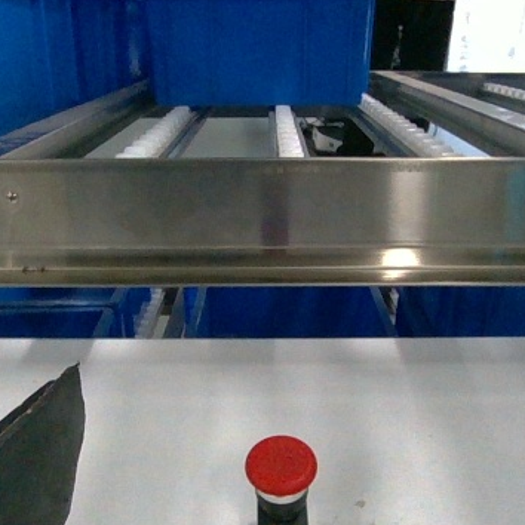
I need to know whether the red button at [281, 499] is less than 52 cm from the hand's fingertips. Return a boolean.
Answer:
true
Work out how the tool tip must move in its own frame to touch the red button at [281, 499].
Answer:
0.2 cm to the left / 18.9 cm down / 13.0 cm forward
